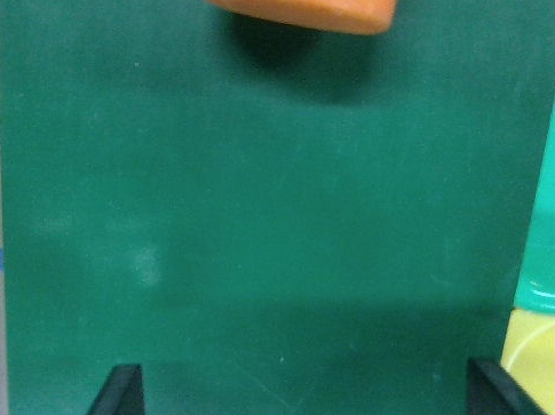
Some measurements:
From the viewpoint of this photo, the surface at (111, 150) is 144 millimetres away.
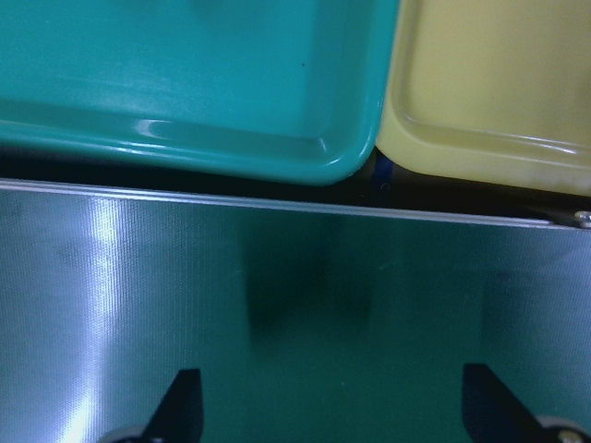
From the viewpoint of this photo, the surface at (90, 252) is 162 millimetres away.
